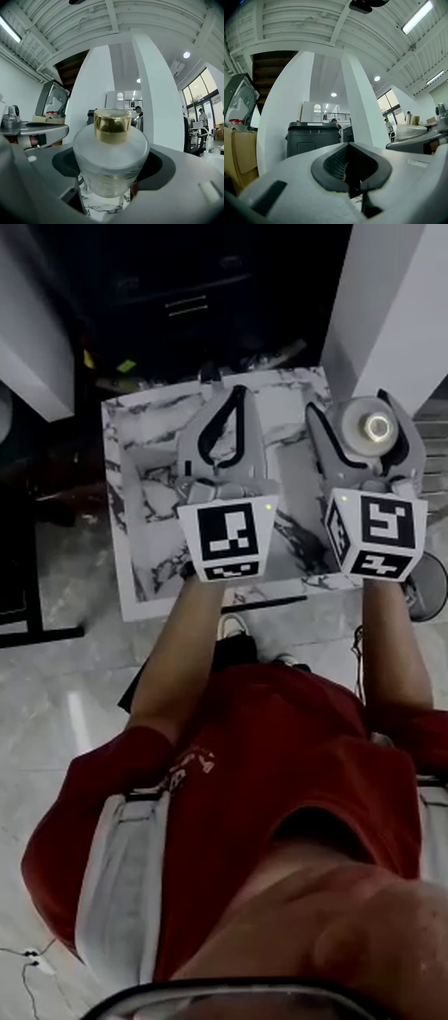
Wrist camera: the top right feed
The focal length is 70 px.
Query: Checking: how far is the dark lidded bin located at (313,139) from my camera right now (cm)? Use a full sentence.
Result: The depth of the dark lidded bin located at (313,139) is 56.2cm.
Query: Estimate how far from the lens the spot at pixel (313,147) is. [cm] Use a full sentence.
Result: Looking through the camera, the spot at pixel (313,147) is about 53.3cm away.
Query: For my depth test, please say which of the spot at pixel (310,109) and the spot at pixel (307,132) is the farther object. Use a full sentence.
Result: Between the spot at pixel (310,109) and the spot at pixel (307,132), the one lying at greater depth is the spot at pixel (310,109).
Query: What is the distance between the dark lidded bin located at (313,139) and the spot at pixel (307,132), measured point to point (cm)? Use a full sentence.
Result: In the real scene, the dark lidded bin located at (313,139) and the spot at pixel (307,132) are separated by 8.0cm, point to point.
